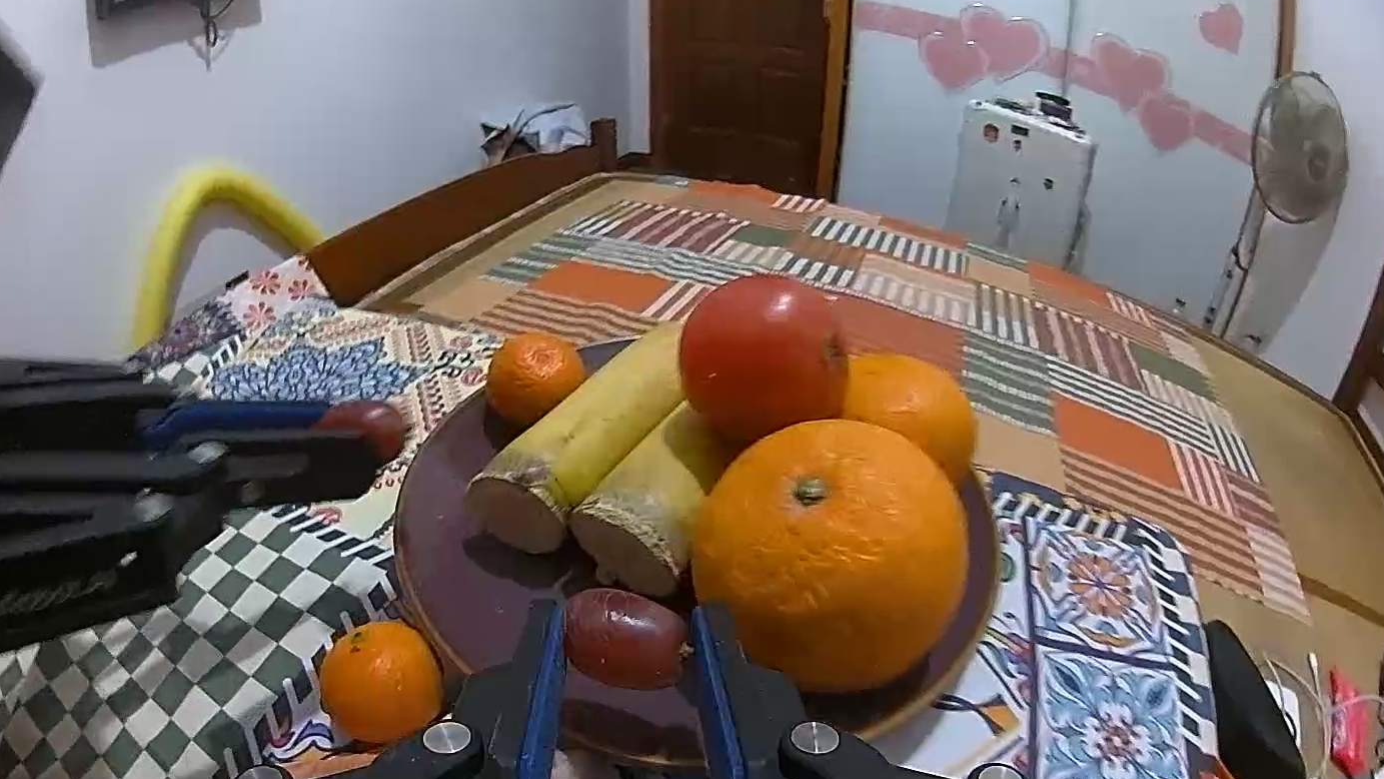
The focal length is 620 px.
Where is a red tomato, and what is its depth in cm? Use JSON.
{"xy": [765, 365], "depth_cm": 15.3}
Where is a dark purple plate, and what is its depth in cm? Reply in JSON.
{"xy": [469, 592], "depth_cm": 17.3}
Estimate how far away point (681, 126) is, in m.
2.495
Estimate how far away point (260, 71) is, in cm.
99.0
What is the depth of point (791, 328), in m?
0.152
